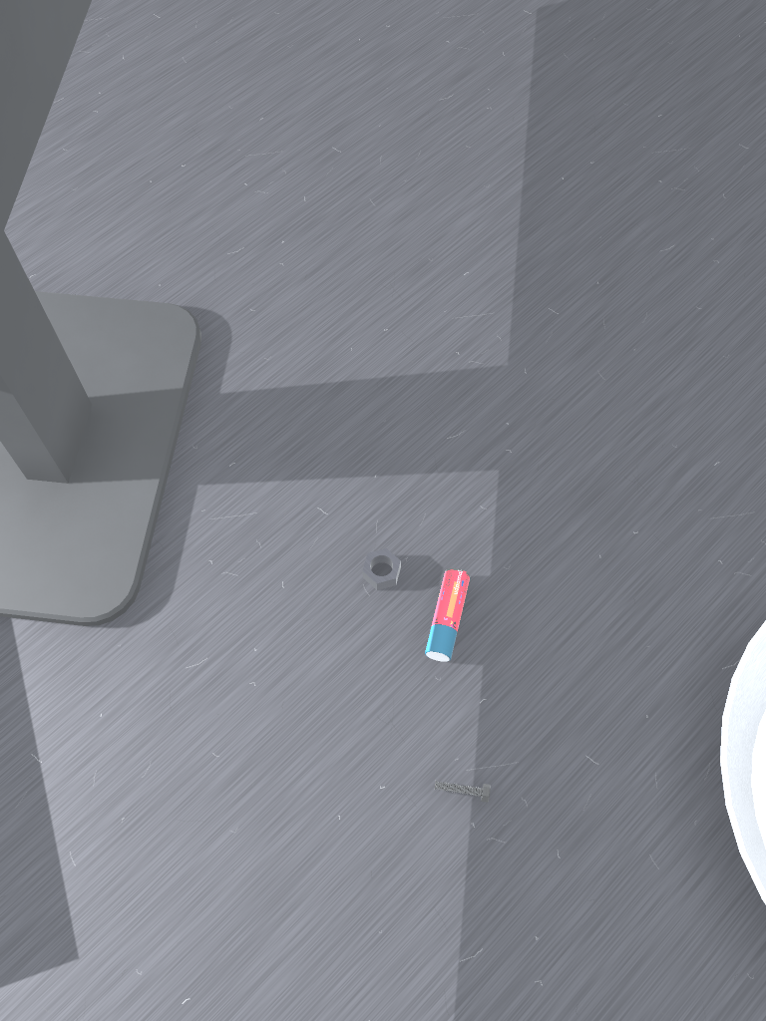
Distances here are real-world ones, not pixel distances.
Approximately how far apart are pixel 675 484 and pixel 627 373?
0.266 feet

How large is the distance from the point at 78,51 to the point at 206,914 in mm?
633

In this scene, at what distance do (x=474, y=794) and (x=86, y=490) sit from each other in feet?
0.916

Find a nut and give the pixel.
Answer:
(378,558)

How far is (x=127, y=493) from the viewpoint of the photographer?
0.583m

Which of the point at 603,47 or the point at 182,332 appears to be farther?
the point at 603,47

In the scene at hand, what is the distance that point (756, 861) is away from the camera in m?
0.462

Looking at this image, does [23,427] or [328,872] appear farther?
[23,427]

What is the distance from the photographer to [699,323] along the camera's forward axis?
0.643m

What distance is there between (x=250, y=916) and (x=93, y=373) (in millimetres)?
333

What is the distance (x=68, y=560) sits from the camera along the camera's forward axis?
564mm

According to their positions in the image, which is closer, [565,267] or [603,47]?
[565,267]

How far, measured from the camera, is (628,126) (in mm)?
723

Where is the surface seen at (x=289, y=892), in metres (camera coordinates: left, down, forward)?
(0.046, 0.188, 0.492)

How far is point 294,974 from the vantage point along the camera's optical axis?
476 millimetres

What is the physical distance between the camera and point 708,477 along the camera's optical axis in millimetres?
593

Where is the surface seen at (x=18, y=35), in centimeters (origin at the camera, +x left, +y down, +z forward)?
(19.1, -24.9, 52.6)

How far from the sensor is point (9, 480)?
23.17 inches
